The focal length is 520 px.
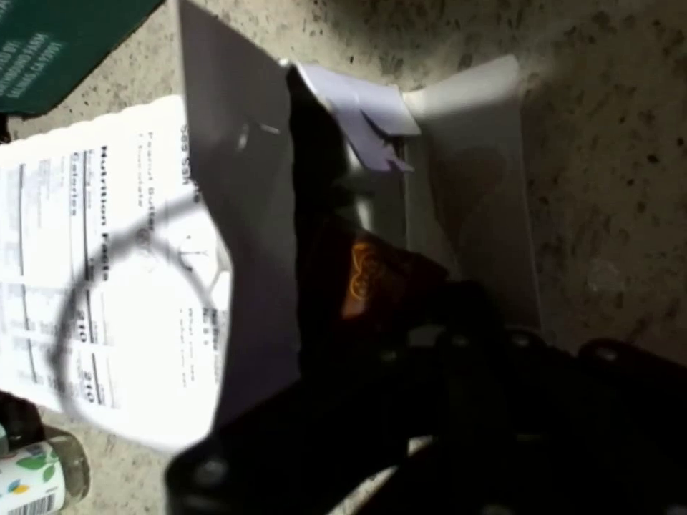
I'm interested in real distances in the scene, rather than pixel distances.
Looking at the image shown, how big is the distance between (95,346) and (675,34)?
0.718ft

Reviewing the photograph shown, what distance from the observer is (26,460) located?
0.33 metres

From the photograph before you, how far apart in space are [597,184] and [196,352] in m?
0.13

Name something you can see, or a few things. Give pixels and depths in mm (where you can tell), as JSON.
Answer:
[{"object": "white box", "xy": [137, 272], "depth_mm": 188}, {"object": "packet", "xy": [364, 276]}]

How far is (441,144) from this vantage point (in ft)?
0.58

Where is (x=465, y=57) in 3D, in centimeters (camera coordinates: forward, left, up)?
(17.0, -4.0, 6.5)

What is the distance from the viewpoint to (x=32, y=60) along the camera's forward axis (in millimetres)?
279

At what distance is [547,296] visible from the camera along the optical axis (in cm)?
15.9

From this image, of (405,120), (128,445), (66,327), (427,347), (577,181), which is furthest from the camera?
(128,445)

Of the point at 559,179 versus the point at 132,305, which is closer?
the point at 559,179

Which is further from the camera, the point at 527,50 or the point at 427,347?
the point at 527,50

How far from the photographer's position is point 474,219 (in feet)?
0.56

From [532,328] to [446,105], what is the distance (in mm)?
78

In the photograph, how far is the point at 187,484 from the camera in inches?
3.27

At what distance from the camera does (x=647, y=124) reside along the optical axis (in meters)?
0.14

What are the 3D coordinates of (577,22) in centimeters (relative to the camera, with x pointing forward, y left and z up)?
(14.8, -6.7, 6.7)

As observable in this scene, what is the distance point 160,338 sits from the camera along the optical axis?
182 millimetres

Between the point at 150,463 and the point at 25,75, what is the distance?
227 mm
